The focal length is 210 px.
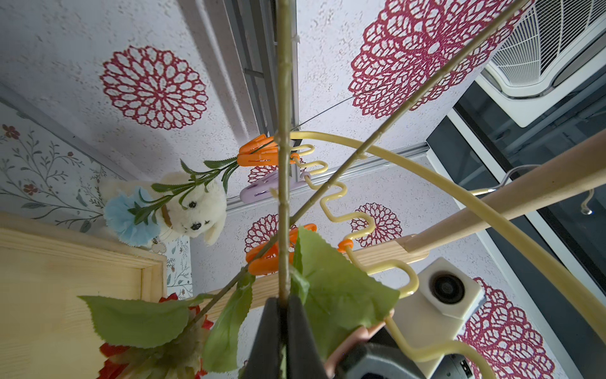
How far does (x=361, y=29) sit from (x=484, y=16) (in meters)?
0.282

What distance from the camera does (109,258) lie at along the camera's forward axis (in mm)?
354

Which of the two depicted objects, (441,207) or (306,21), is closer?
(306,21)

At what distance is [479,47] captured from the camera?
509 mm

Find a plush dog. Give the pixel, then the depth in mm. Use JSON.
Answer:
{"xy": [193, 209], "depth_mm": 373}

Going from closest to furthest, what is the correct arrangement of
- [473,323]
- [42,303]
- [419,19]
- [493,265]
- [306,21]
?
[42,303]
[306,21]
[419,19]
[473,323]
[493,265]

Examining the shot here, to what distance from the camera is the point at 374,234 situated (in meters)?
0.738

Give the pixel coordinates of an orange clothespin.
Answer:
(262, 262)

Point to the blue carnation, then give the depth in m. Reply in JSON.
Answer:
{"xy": [129, 219], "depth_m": 0.336}

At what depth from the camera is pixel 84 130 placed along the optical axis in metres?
0.412

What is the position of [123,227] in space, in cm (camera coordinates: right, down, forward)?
(-25.4, 5.7, 32.8)

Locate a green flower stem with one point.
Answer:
(284, 196)

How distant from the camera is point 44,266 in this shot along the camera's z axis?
0.901 feet

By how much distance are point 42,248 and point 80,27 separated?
0.276m

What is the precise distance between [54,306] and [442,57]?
2.732ft

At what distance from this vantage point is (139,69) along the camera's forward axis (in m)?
0.356

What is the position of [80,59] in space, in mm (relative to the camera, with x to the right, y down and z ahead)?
(-308, -179, 313)

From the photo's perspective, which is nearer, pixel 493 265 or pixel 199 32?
pixel 199 32

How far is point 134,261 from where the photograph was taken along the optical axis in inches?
15.73

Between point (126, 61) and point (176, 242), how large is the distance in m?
0.433

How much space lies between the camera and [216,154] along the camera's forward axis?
587mm
